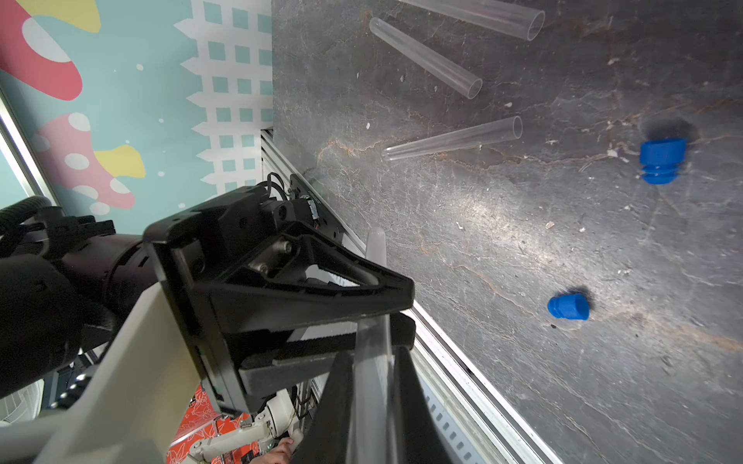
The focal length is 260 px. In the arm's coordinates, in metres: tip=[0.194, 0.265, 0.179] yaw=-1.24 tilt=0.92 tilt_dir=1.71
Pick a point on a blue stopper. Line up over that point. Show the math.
Blue stopper: at (661, 153)
Where the gripper would land: (548, 253)
Error right in the picture ≈ 0.043 m
Error up in the picture ≈ 0.070 m
Picture right, in the arm's axes = (cos(yaw), sin(yaw)) = (cos(-1.24), sin(-1.24)) = (0.325, -0.946)
Picture up, in the arm's axes = (-sin(yaw), cos(yaw)) = (0.946, 0.325)
Move = error right × picture right + error up × picture up = 0.043 × (0.325, -0.946) + 0.070 × (0.946, 0.325) = (0.080, -0.018) m
Goal = tip + move = (0.194, 0.265) + (0.080, -0.018) = (0.274, 0.247) m
Length of the move = √(0.080² + (-0.018)²) = 0.082 m
Lined up before moving (within 0.02 m)? 0.082 ≥ 0.02, so no
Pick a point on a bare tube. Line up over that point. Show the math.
Bare tube: at (457, 78)
Where the gripper would land: (548, 253)
Error right in the picture ≈ -0.085 m
Error up in the picture ≈ 0.120 m
Picture right, in the arm's axes = (cos(yaw), sin(yaw)) = (cos(-1.24), sin(-1.24)) = (0.325, -0.946)
Picture up, in the arm's axes = (-sin(yaw), cos(yaw)) = (0.946, 0.325)
Move = error right × picture right + error up × picture up = -0.085 × (0.325, -0.946) + 0.120 × (0.946, 0.325) = (0.086, 0.119) m
Goal = tip + move = (0.194, 0.265) + (0.086, 0.119) = (0.280, 0.384) m
Length of the move = √(0.086² + 0.119²) = 0.147 m
Lined up before moving (within 0.02 m)? 0.147 ≥ 0.02, so no
